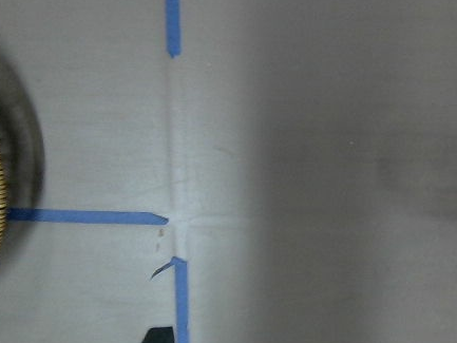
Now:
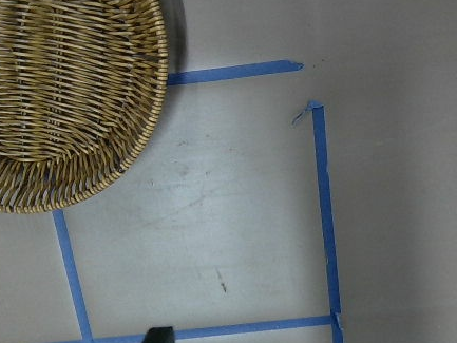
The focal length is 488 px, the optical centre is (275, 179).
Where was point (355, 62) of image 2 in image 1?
[224, 226]
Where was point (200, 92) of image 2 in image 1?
[56, 231]
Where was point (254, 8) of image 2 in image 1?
[121, 157]
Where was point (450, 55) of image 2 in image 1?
[325, 233]
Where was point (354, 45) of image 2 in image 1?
[224, 209]
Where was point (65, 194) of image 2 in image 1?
out of view
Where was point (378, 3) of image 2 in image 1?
[253, 171]
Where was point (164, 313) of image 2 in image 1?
out of view
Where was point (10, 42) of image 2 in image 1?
out of view
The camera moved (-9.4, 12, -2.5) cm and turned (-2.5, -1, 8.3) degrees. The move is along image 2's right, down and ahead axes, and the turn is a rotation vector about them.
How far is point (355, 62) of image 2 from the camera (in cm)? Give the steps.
In image 1: (224, 226)
Lens distortion: small
With the camera's turn undone = (224, 226) rotated by (2.5, 1, -8.3) degrees = (238, 211)
Shift in y = 211 - 62 = 149 px
Pixels from centre = 211 - 179 = 32 px
Depth = (focal length × move down - pixels from centre × move ahead) / shift = (488 × 12 - 32 × (-2.5)) / 149 = (5856 - (-80)) / 149 = 5936 / 149 = 39.8 cm
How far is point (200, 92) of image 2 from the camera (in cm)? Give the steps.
In image 1: (56, 231)
Lens distortion: small
With the camera's turn undone = (56, 231) rotated by (2.5, 1, -8.3) degrees = (75, 239)
Shift in y = 239 - 92 = 147 px
Pixels from centre = 239 - 179 = 60 px
Depth = (focal length × move down - pixels from centre × move ahead) / shift = (488 × 12 - 60 × (-2.5)) / 147 = (5856 - (-150)) / 147 = 6006 / 147 = 40.9 cm
